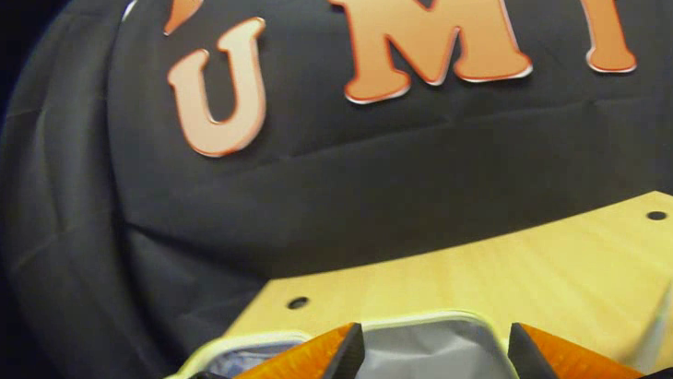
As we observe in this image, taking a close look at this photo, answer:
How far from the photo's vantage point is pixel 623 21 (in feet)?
1.11

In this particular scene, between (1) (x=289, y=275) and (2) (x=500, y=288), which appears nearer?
(2) (x=500, y=288)

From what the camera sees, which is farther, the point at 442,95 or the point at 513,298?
the point at 442,95

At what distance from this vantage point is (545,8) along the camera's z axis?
39.6 cm

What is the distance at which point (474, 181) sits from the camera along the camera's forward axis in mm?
568

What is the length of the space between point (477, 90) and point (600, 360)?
562 mm

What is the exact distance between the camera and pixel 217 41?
575 millimetres

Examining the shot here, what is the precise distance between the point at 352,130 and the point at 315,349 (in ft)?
1.66

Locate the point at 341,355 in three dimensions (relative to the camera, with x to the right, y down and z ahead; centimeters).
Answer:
(-0.4, 8.8, 12.0)

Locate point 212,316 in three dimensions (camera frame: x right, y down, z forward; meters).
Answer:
(-0.425, 0.425, 0.797)

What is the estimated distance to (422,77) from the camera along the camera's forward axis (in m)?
0.52

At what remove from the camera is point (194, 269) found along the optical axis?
78.2 centimetres

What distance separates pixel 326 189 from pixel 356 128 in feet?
0.52

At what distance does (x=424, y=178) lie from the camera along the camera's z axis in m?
0.59

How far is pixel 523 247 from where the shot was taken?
0.54 metres

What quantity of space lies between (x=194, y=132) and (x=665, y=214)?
117.0 centimetres

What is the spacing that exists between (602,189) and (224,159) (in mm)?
917

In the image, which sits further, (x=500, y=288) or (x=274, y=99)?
(x=274, y=99)

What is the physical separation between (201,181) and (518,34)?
80.8 centimetres

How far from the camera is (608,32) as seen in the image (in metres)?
0.36

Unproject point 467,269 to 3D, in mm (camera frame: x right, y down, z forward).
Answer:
(264, 191, 544)

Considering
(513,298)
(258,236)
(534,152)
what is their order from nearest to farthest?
(513,298), (534,152), (258,236)

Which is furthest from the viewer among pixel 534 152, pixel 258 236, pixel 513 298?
pixel 258 236
